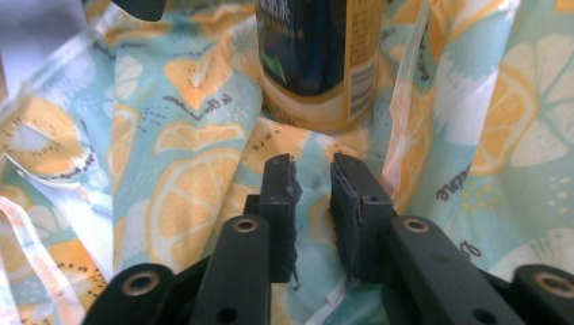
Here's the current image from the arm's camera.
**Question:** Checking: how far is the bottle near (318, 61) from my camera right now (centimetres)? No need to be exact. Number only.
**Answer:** 11

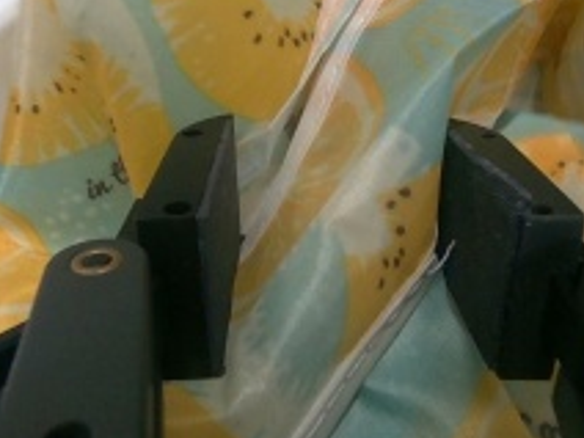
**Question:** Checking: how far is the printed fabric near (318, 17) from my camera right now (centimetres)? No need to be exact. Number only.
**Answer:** 11

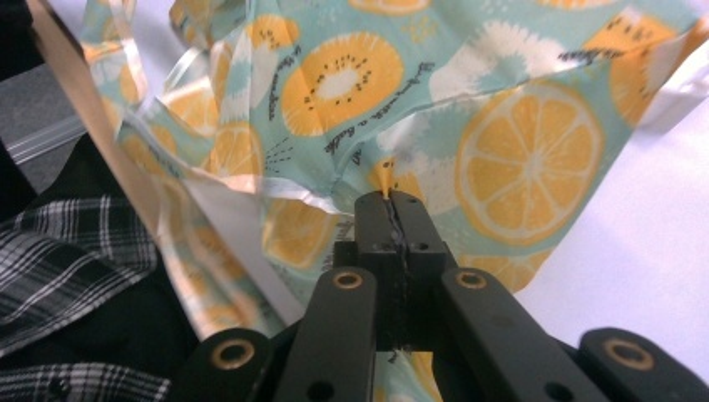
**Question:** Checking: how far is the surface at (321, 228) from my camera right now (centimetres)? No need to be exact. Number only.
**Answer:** 13

